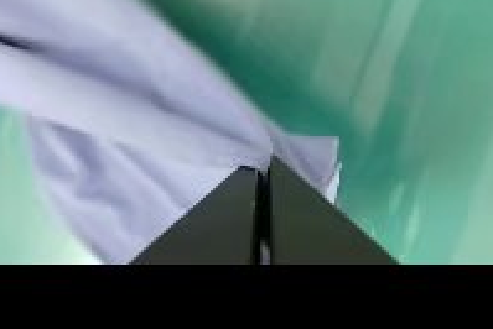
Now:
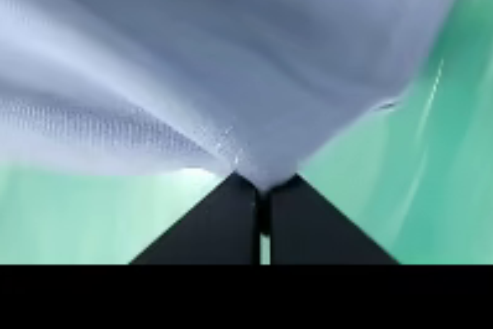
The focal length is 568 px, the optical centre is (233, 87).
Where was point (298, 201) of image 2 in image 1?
on the gripper
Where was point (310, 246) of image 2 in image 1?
on the gripper
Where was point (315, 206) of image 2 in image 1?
on the gripper
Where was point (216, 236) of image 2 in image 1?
on the gripper
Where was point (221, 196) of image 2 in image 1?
on the gripper
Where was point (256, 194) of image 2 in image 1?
on the gripper
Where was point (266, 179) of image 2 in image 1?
on the gripper
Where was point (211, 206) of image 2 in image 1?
on the gripper
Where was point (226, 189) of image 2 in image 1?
on the gripper
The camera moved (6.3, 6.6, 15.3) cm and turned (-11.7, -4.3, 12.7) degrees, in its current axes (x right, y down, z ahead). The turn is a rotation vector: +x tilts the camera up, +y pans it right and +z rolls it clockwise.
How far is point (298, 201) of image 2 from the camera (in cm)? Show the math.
Same point in image 1: it moves with the camera, so can't triangulate
Depth by eye ~ 13.4 cm
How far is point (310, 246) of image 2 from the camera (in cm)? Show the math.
Same point in image 1: it moves with the camera, so can't triangulate
Depth by eye ~ 11.4 cm
